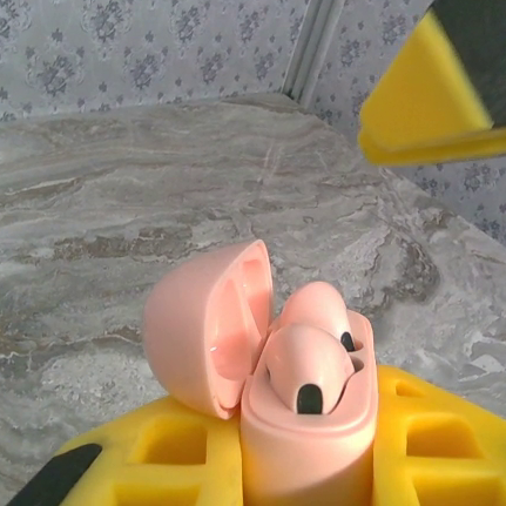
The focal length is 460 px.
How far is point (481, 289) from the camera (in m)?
0.527
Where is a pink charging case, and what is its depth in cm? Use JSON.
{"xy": [305, 413], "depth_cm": 6.2}
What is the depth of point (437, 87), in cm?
12.7
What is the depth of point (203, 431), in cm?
6.5
